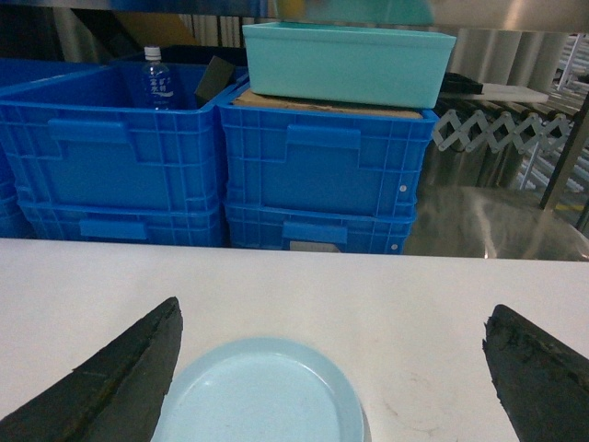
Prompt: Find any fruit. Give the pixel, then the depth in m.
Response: not in this picture

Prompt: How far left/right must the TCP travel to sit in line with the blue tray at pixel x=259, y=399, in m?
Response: 0.049 m to the left

